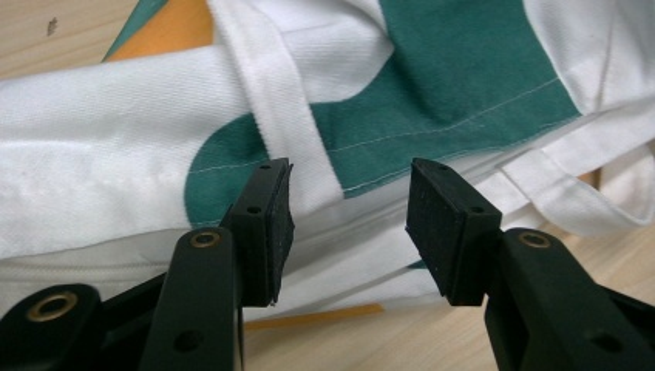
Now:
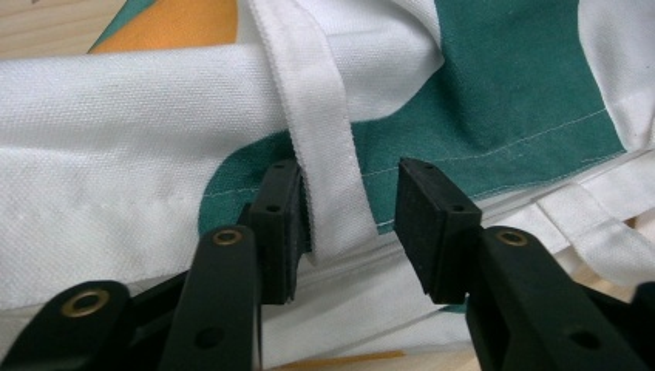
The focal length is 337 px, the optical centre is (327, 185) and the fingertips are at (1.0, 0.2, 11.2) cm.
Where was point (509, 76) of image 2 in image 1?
[461, 55]
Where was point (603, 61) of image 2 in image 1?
[550, 34]
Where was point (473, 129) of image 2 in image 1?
[432, 104]
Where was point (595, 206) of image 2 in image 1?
[552, 166]
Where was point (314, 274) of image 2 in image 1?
[297, 244]
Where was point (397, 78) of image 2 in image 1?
[352, 63]
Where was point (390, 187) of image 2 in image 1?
[357, 160]
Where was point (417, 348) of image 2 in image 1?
[393, 301]
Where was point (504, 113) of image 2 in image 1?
[461, 89]
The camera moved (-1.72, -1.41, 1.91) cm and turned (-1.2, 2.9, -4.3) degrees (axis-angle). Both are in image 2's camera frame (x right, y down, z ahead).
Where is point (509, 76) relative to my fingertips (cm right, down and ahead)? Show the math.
Match in image 1: (461, 55)
Lens distortion: small
Corrected for the turn = (461, 55) rotated by (1.2, -2.9, 4.3) degrees = (452, 59)
Shift in x = 452 - 509 = -57 px
Pixels from centre = 452 - 327 = 125 px
Depth = (focal length * move right - pixels from centre * move ahead) / shift = (337 * (-1.72) - 125 * 1.91) / (-57) = (-579.64 - 238.75) / (-57) = -818.39 / (-57) = 14.4 cm
Right of the camera = (x - centre x) * depth / focal length = (509 - 327) * 14.4 / 337 = 7.8 cm
Down from the camera = (y - centre y) * depth / focal length = (76 - 185) * 14.4 / 337 = -4.7 cm
Offset = (right, down, depth) - fingertips = (7.8, -4.7, 14.4) - (1.0, 0.2, 11.2) = (6.8, -4.9, 3.2) cm
Would the fingertips close on that exact spot? no
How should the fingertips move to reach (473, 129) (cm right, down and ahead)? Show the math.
Match in image 1: (432, 104)
Lens distortion: small
Corrected for the turn = (432, 104) rotated by (1.2, -2.9, 4.3) degrees = (420, 105)
Shift in x = 420 - 473 = -53 px
Pixels from centre = 420 - 327 = 93 px
Depth = (focal length * move right - pixels from centre * move ahead) / shift = (337 * (-1.72) - 93 * 1.91) / (-53) = (-579.64 - 177.63) / (-53) = -757.27 / (-53) = 14.3 cm
Right of the camera = (x - centre x) * depth / focal length = (473 - 327) * 14.3 / 337 = 6.2 cm
Down from the camera = (y - centre y) * depth / focal length = (129 - 185) * 14.3 / 337 = -2.4 cm
Offset = (right, down, depth) - fingertips = (6.2, -2.4, 14.3) - (1.0, 0.2, 11.2) = (5.2, -2.6, 3.1) cm
Would the fingertips close on that exact spot? no
